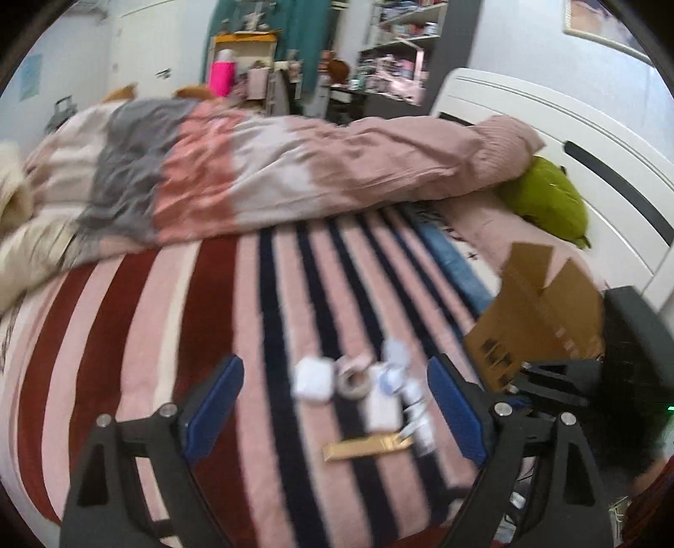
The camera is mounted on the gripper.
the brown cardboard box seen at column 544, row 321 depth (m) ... 0.192
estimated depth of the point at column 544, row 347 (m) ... 0.197
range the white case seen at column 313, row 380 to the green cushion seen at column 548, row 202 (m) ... 0.761
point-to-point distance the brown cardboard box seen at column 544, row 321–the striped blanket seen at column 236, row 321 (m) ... 0.354
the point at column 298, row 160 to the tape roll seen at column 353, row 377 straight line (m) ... 0.405
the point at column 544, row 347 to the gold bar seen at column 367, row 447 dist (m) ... 0.211
